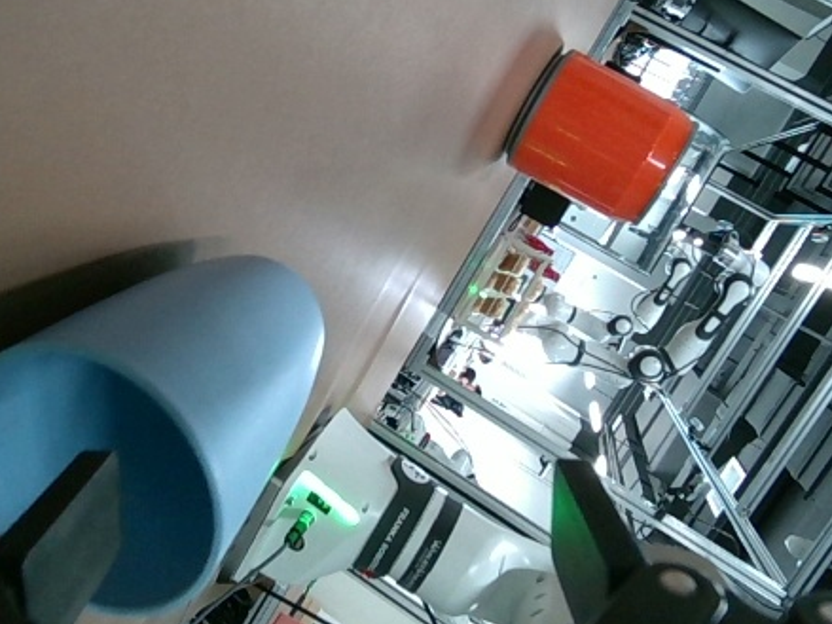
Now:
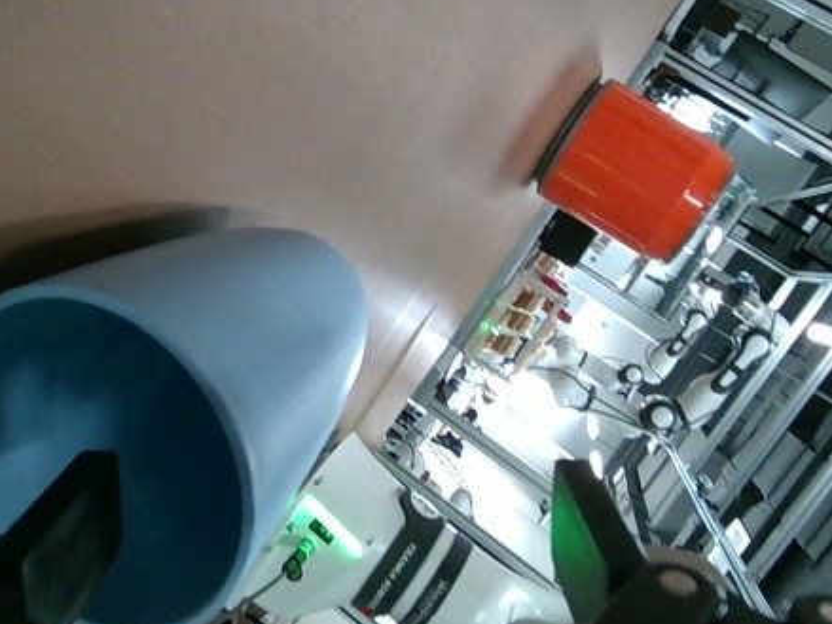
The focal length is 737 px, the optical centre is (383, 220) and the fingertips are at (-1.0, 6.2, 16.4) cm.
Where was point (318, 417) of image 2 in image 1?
[277, 424]
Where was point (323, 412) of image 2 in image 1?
[280, 420]
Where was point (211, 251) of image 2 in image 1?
[177, 291]
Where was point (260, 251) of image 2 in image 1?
[221, 286]
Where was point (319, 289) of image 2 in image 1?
[273, 314]
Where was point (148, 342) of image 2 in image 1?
[125, 381]
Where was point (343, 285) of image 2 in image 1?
[296, 307]
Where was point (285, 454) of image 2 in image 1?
[247, 461]
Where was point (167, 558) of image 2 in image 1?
[161, 551]
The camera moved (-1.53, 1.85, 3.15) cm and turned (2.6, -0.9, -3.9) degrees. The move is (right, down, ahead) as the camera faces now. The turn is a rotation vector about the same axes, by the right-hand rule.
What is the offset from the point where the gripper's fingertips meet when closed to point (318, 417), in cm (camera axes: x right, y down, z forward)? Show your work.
Same point in image 1: (277, 424)
Lens distortion: small
With the camera's turn undone = (277, 424) rotated by (-2.6, 0.9, 3.9) degrees = (273, 453)
Parallax in x = 273 − 318 = -45 px
Pixels from centre = 273 − 383 = -110 px
Depth = (focal length × move right − pixels from centre × move ahead) ÷ parallax = (737 × (-1.53) − (-110) × 3.15) ÷ (-45) = (-1127.61 − (-346.5)) ÷ (-45) = -781.11 ÷ (-45) = 17.4 cm
Right of the camera = (x − centre x) × depth ÷ focal length = (318 − 383) × 17.4 ÷ 737 = -1.5 cm
Down from the camera = (y − centre y) × depth ÷ focal length = (417 − 220) × 17.4 ÷ 737 = 4.7 cm
From the fingertips = (right, down, depth) − fingertips = (-1.5, 4.7, 17.4) − (-1.0, 6.2, 16.4) = (-0.5, -1.5, 1.0) cm
Between the fingers? maybe
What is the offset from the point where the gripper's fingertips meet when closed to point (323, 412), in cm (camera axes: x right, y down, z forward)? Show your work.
Same point in image 1: (280, 420)
Lens distortion: small
With the camera's turn undone = (280, 420) rotated by (-2.6, 0.9, 3.9) degrees = (276, 449)
Parallax in x = 276 − 323 = -47 px
Pixels from centre = 276 − 383 = -107 px
Depth = (focal length × move right − pixels from centre × move ahead) ÷ parallax = (737 × (-1.53) − (-107) × 3.15) ÷ (-47) = (-1127.61 − (-337.05)) ÷ (-47) = -790.56 ÷ (-47) = 16.8 cm
Right of the camera = (x − centre x) × depth ÷ focal length = (323 − 383) × 16.8 ÷ 737 = -1.4 cm
Down from the camera = (y − centre y) × depth ÷ focal length = (412 − 220) × 16.8 ÷ 737 = 4.4 cm
From the fingertips = (right, down, depth) − fingertips = (-1.4, 4.4, 16.8) − (-1.0, 6.2, 16.4) = (-0.4, -1.8, 0.4) cm
Between the fingers? maybe
